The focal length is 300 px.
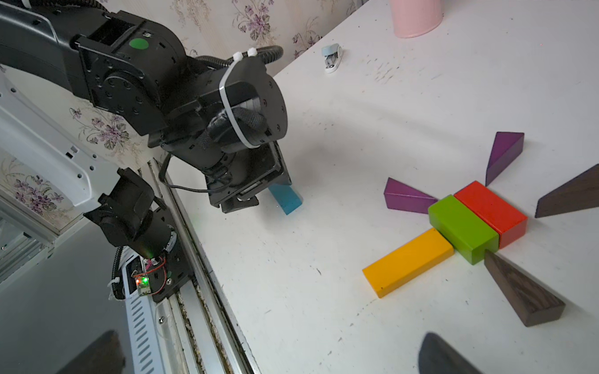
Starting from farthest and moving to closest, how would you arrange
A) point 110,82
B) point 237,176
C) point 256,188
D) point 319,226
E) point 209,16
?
point 209,16 > point 319,226 > point 256,188 > point 237,176 > point 110,82

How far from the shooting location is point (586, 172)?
0.326m

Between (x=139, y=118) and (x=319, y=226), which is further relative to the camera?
(x=319, y=226)

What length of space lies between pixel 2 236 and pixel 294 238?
2.995 feet

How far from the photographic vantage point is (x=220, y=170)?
32.5cm

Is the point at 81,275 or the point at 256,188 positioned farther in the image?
the point at 81,275

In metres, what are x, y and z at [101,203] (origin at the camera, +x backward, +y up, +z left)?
(-0.365, -0.020, 0.262)

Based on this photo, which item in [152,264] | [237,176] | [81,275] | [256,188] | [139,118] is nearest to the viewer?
[139,118]

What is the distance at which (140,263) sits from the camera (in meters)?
0.480

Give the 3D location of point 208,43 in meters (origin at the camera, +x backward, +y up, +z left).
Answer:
(-0.688, 0.322, 0.219)

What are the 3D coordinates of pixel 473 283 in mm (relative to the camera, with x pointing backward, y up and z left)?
(-321, -88, -168)

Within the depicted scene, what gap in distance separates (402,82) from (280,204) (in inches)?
12.05

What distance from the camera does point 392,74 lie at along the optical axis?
0.581 m

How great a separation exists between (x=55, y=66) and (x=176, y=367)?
33.5 cm

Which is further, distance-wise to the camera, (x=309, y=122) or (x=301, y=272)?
(x=309, y=122)

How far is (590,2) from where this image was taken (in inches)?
20.50

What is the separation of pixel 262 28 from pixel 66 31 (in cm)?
60.1

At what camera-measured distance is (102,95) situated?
0.234 metres

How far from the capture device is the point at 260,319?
0.365 m

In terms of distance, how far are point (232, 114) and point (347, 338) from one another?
0.793 feet

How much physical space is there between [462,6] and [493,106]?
1.020 ft

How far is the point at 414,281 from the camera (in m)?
0.340

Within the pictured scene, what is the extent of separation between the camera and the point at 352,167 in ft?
1.541
